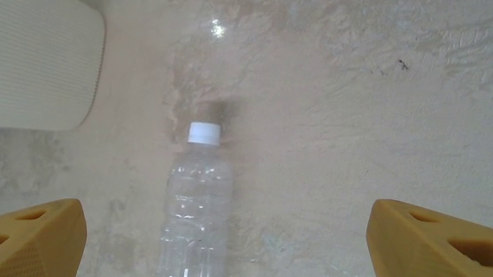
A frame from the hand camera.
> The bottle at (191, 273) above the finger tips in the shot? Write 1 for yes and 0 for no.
0
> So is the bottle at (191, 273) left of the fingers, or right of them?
Left
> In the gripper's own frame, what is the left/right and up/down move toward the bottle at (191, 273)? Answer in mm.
31 millimeters left and 217 millimeters down
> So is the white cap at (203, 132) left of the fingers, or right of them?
Left
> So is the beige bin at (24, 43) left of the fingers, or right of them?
Left
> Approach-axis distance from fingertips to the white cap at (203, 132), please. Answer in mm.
210 millimeters
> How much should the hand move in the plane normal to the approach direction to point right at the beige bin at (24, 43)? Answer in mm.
249 millimeters left and 68 millimeters down
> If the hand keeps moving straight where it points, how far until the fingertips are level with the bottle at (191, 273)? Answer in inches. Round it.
5 inches
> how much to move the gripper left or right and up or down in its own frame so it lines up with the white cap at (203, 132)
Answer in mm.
23 millimeters left and 113 millimeters down
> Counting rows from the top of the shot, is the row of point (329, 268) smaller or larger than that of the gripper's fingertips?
Larger
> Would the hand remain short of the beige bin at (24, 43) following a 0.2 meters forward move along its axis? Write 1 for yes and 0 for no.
1
